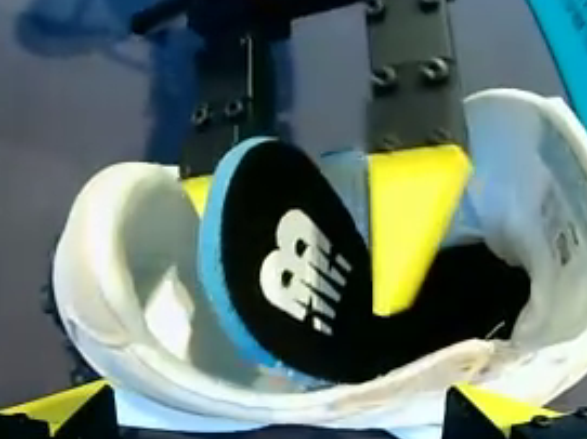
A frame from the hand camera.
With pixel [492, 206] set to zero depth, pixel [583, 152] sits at -0.05 m.
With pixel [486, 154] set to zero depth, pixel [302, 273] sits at -0.03 m.
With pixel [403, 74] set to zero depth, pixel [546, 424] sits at -0.03 m.
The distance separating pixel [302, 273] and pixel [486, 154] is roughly 0.07 m.
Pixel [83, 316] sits 0.11 m from the camera.
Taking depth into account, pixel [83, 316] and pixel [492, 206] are 0.13 m apart.
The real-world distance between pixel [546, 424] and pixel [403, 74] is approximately 0.09 m.
